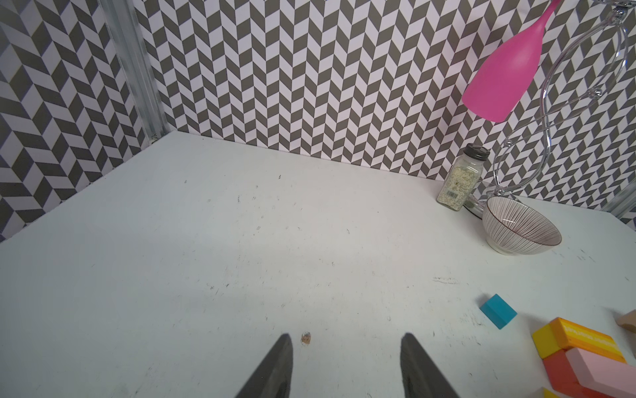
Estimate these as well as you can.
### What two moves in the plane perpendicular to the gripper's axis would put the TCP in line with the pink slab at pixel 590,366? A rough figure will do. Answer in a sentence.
To line the gripper up with the pink slab at pixel 590,366 in its own frame, it should move 24 cm right and 13 cm down.

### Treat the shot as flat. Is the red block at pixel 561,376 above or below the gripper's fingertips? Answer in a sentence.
In the shot, the red block at pixel 561,376 is below the gripper's fingertips.

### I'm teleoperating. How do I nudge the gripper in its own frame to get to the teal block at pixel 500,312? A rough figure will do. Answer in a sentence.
Using the gripper's own axes, the move from the fingertips to the teal block at pixel 500,312 is 20 cm right, 13 cm down and 14 cm forward.

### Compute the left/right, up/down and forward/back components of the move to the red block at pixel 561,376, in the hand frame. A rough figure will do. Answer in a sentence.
The three-part move needed to put the fingertips on the red block at pixel 561,376 is 23 cm right, 15 cm down and 7 cm forward.

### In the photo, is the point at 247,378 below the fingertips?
Yes.

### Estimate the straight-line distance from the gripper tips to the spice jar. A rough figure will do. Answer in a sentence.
Measured at the fingertips, my distance to the spice jar is 41 cm.

